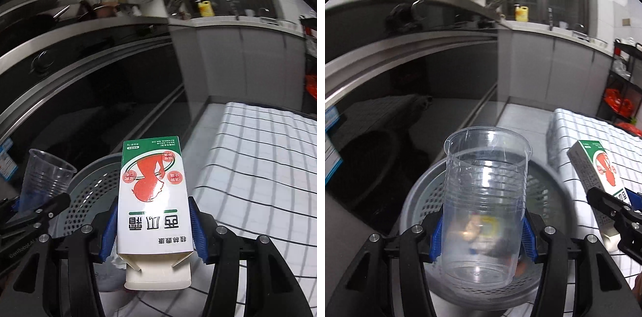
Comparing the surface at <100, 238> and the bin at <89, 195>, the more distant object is the bin at <89, 195>.
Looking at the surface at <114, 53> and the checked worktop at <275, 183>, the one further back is the surface at <114, 53>.
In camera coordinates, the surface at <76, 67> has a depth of 28.6 cm.
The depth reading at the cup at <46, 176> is 11.8 cm.
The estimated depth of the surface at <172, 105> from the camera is 72.7 cm.
